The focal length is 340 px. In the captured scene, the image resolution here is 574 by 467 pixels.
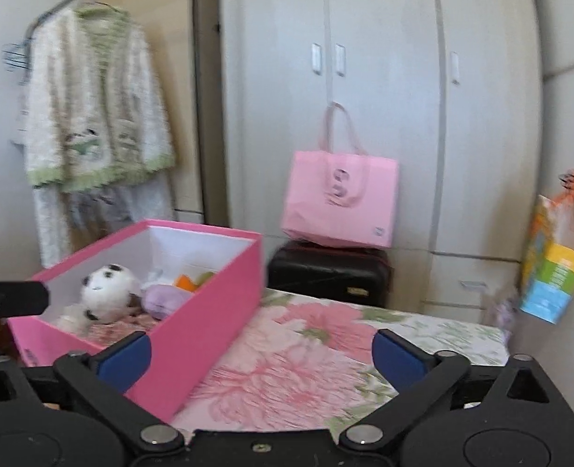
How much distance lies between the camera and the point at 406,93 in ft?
3.120

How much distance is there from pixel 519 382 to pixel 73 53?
1.230m

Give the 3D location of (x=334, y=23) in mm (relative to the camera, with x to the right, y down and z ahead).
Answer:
(156, -649, 929)

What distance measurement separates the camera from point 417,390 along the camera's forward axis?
0.241ft

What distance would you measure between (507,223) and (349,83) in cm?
67.6

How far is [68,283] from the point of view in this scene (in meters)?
0.382

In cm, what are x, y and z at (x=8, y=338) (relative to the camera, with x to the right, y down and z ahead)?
(-99.6, 36.3, 90.7)

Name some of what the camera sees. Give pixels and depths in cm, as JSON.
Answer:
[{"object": "black case", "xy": [328, 272], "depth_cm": 95.2}]

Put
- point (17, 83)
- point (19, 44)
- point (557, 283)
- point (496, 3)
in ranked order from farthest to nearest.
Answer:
point (17, 83)
point (19, 44)
point (496, 3)
point (557, 283)

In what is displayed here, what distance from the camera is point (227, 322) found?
0.394 m

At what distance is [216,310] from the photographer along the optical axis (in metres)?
0.363

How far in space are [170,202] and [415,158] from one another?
0.960m

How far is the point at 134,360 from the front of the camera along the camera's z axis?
0.349 ft

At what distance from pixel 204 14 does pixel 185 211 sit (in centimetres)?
83.3

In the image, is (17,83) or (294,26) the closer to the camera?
(294,26)

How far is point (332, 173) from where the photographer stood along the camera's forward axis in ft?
3.293

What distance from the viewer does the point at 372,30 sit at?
90.9 centimetres

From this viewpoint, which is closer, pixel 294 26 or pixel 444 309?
pixel 294 26
